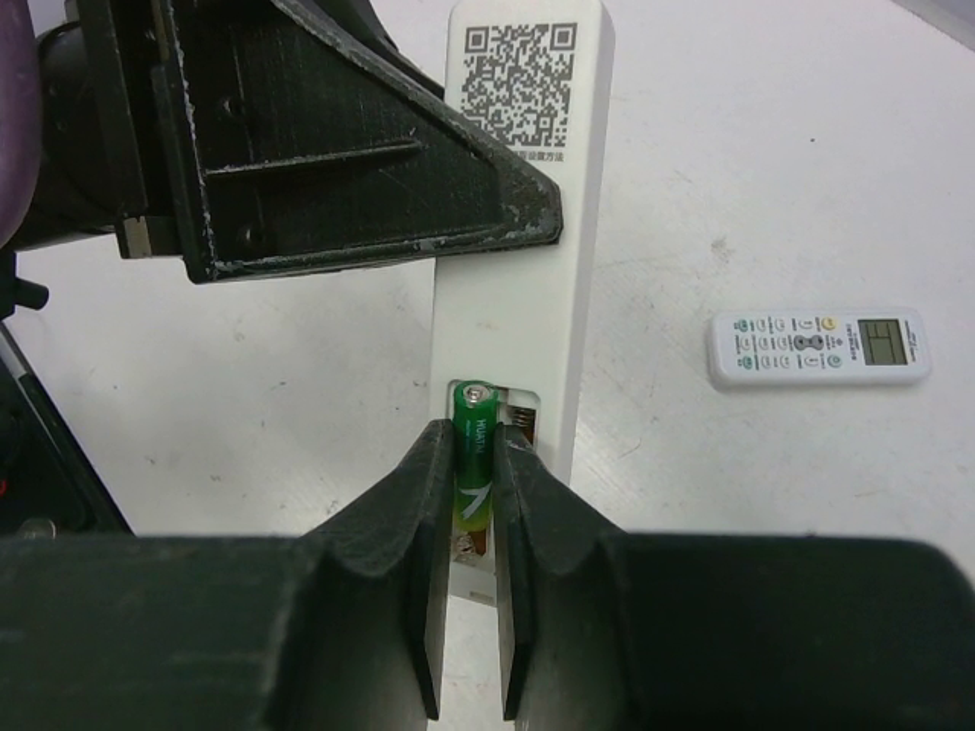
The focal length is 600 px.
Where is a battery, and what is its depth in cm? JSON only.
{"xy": [473, 419], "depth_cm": 14.0}
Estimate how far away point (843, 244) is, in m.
0.416
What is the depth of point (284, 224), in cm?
14.4
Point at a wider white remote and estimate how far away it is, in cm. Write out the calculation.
Location: (817, 347)
Opposite edges: (709, 348), (927, 346)
Apparent span = √((927 − 709)² + (348 − 346)²) = 218 px
Physical span ≈ 13.2 cm
Distance from the camera = focal length × physical span / apparent span = 600 × 13.2 / 218 = 36.3 cm
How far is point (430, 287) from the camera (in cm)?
44.1
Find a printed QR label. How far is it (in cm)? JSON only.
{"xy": [518, 61], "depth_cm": 12.8}
